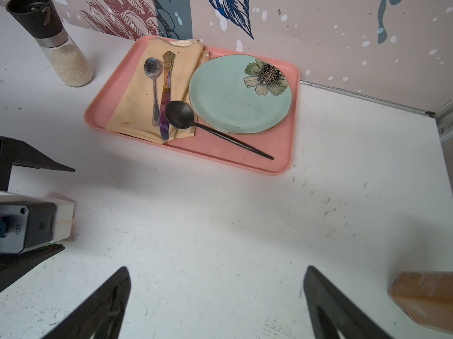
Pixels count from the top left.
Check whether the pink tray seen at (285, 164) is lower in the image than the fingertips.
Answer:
No
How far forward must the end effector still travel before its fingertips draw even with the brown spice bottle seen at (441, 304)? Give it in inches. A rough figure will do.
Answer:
About 2in
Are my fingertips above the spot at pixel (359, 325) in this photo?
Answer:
Yes
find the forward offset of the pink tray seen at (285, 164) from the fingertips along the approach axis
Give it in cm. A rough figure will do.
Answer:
About 23cm
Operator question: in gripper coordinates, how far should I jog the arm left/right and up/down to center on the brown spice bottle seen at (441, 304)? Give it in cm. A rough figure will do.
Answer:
22cm right, 11cm down
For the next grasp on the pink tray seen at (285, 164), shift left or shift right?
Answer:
Right
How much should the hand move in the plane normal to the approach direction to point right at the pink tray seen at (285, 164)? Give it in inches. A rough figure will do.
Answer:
4in right, 2in down
